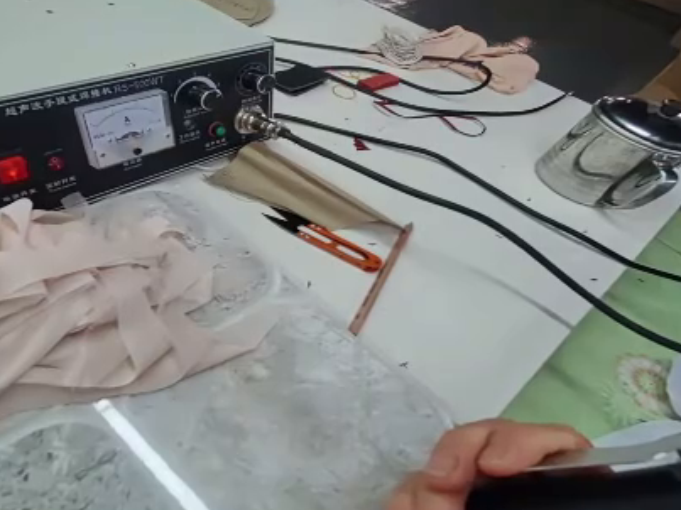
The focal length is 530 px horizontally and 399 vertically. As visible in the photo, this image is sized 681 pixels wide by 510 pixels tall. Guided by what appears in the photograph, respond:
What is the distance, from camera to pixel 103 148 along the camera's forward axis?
0.32 meters

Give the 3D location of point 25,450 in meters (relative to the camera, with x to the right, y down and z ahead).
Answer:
(-0.153, 0.123, 0.254)

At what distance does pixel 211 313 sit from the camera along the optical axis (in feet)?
1.10

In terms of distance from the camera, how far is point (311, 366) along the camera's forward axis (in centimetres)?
33.3

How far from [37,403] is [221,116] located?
11.11 inches

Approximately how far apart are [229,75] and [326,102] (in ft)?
0.66

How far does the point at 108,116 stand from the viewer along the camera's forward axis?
0.31 m

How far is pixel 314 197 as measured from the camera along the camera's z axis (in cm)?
43.3

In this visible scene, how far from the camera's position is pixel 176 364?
0.29 meters

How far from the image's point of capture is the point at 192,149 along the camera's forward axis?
0.40m

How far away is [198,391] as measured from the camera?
0.30 meters

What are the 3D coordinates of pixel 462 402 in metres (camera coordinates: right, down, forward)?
(0.069, 0.116, 0.356)

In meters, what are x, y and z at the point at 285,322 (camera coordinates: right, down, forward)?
(-0.039, 0.056, 0.347)

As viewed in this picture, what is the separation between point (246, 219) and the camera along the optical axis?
403mm

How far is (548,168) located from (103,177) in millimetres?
447
